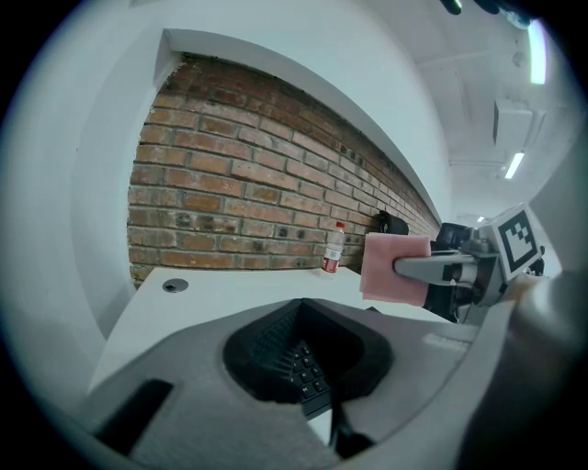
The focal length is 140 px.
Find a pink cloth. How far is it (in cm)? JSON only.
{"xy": [380, 283], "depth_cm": 17.8}
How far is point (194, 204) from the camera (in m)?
0.340
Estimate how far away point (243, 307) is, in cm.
28.0
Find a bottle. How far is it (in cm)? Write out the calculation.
Pixel: (335, 239)
Endpoints: (328, 276), (339, 222)
Span in the image = √((339 - 328)² + (276 - 222)²) = 55 px
True span ≈ 20.8 cm
Distance = focal length × true span / span in the image = 140 × 20.8 / 55 = 52.9 cm
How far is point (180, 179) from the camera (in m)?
0.306
